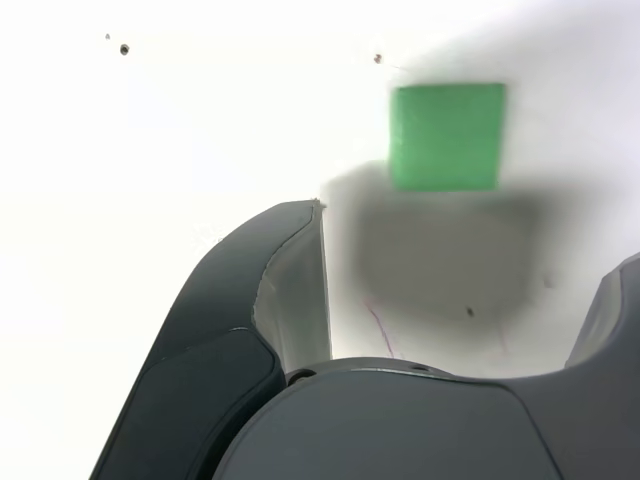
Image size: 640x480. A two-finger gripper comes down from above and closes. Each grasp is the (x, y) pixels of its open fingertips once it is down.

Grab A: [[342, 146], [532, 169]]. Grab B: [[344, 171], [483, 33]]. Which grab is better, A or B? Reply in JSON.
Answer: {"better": "A", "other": "slips"}

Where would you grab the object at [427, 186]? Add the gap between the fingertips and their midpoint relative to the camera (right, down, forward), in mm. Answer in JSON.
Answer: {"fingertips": [[366, 138], [514, 134]], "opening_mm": 66, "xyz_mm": [56, -47, 177]}

